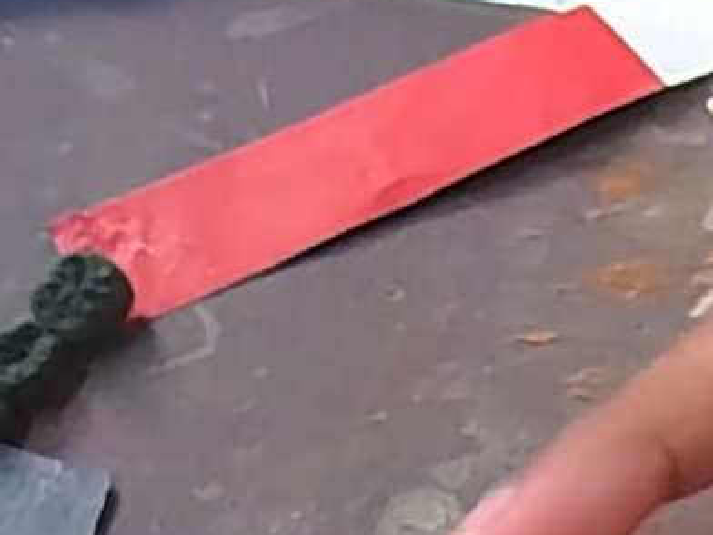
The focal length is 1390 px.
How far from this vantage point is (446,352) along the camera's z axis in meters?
0.17

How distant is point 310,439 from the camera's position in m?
0.17

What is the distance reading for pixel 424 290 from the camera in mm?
179

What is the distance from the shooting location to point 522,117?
191mm

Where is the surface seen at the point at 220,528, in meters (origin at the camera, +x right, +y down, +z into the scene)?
(-0.016, 0.030, 0.159)

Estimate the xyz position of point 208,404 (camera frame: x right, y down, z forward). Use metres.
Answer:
(-0.018, 0.017, 0.169)

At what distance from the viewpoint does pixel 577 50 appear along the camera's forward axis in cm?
19.8

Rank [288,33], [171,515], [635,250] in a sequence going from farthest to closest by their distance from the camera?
[288,33]
[635,250]
[171,515]

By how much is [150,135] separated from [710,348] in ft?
0.30

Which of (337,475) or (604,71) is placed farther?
(604,71)

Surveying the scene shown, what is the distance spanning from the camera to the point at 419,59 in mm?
203

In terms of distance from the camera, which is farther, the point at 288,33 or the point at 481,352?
the point at 288,33

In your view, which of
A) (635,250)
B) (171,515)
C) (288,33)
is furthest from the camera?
(288,33)

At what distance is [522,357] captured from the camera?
0.17 meters

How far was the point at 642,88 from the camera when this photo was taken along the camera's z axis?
0.632 ft

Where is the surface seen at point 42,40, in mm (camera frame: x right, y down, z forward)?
(-47, -34, 210)

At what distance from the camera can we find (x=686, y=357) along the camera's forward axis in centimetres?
14.1

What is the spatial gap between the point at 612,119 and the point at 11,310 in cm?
8.5

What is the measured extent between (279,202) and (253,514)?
0.05m

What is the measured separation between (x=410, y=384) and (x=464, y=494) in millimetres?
16

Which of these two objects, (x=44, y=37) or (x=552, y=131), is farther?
(x=44, y=37)

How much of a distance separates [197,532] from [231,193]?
0.05 m

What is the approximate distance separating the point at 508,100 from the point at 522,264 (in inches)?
1.02
